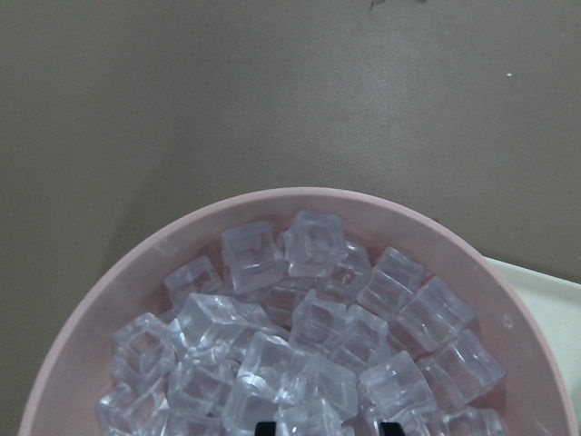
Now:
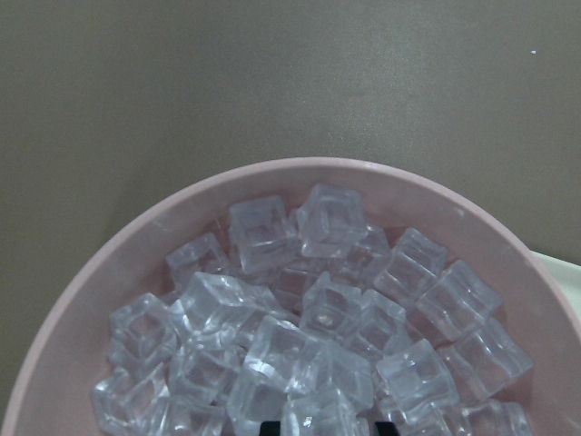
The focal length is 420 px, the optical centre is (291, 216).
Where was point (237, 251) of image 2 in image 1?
[229, 272]
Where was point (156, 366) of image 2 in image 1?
[156, 381]
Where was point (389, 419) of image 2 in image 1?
[376, 426]
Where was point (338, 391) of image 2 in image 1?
[323, 400]
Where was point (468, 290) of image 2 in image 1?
[444, 304]
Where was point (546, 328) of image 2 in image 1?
[514, 339]
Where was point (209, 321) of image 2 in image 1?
[203, 338]
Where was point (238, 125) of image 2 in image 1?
[231, 151]
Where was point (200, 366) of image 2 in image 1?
[196, 380]
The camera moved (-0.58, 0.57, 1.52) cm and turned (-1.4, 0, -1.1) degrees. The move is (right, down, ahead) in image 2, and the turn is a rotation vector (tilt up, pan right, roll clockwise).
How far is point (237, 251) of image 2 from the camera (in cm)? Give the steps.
Match in image 1: (229, 272)
Lens distortion: small
Without the rotation = (229, 272) rotated by (1.4, 0, 1.1) degrees = (228, 260)
Parallax in x = 228 - 237 = -9 px, too small to triangulate
Depth by eye: about 17.2 cm
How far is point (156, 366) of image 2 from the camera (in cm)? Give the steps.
Match in image 1: (156, 381)
Lens distortion: small
Without the rotation = (156, 381) rotated by (1.4, 0, 1.1) degrees = (154, 367)
Parallax in x = 154 - 156 = -2 px, too small to triangulate
Depth by eye: about 17.0 cm
